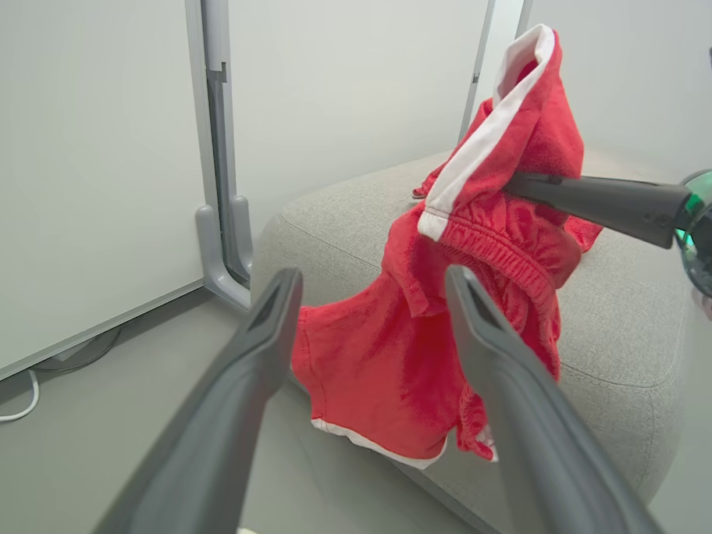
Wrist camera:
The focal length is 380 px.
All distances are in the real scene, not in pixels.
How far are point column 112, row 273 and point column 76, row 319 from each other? The distance is about 9.4 centimeters.
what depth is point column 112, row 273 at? Close to 68.8 centimeters.
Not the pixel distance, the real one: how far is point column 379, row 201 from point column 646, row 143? It comes to 106.6 centimeters.
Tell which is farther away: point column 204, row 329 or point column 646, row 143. It's point column 646, row 143.
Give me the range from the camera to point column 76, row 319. It's roughly 67.0 centimeters from the lens.
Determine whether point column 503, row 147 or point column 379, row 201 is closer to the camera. Point column 503, row 147 sits closer.
